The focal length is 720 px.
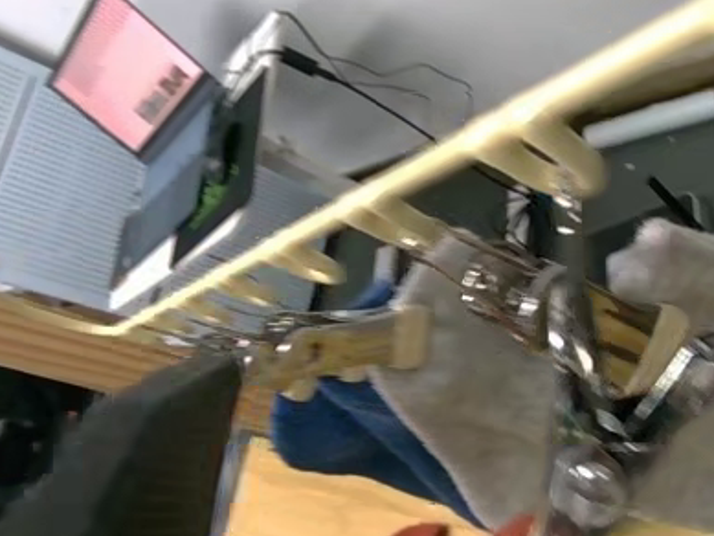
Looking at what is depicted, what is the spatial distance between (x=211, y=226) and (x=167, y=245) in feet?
0.54

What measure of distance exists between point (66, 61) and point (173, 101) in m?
0.19

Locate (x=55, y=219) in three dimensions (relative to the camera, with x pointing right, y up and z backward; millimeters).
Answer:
(-614, 98, -1541)

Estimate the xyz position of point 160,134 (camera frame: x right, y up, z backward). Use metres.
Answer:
(-0.354, 0.241, -1.355)

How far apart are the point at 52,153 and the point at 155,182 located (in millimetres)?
331

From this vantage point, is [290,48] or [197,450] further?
[290,48]

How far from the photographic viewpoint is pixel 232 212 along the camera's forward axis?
1.01 m

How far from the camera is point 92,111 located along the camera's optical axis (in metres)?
1.36

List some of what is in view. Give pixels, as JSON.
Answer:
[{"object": "metal clip", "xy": [582, 408]}]

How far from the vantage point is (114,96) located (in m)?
1.31

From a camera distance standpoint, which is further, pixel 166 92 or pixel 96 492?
pixel 166 92

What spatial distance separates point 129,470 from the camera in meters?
0.07

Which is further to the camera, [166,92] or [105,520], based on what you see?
[166,92]

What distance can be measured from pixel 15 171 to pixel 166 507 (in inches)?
62.61

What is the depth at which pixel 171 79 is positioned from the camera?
1233 mm

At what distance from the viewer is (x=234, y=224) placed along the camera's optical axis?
100.2 centimetres

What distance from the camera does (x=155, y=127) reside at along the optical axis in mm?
1342

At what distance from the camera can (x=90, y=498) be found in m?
0.07
